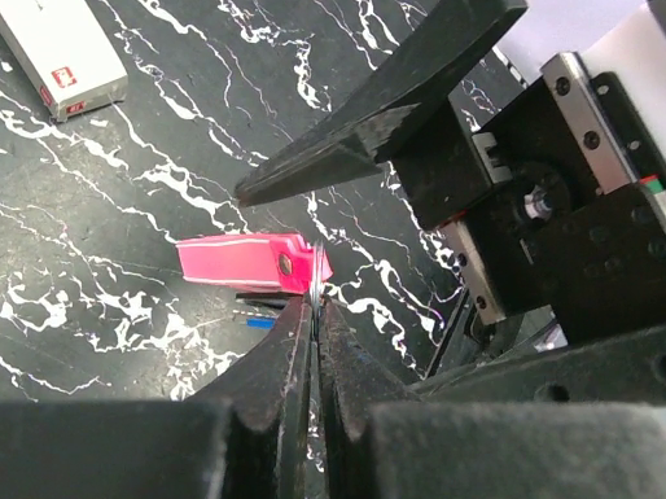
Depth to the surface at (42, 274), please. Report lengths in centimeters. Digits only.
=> 33.9
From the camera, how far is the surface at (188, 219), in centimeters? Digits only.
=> 39.9
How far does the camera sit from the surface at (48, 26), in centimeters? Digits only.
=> 32.5
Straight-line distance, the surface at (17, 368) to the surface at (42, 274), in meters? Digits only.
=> 0.063
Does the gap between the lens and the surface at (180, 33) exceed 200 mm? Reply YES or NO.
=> YES
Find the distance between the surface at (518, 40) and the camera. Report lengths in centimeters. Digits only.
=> 64.4
